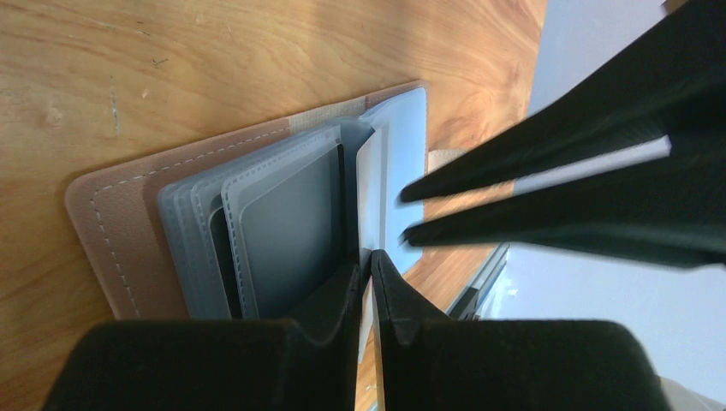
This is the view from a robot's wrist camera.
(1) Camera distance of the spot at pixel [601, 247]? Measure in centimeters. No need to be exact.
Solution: 9 centimeters
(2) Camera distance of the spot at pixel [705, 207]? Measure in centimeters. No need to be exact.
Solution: 6 centimeters
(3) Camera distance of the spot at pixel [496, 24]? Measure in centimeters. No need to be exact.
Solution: 28 centimeters
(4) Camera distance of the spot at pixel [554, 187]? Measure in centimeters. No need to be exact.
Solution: 7 centimeters
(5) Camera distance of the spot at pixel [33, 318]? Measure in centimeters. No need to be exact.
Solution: 7 centimeters
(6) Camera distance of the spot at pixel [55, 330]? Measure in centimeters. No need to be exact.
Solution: 7 centimeters
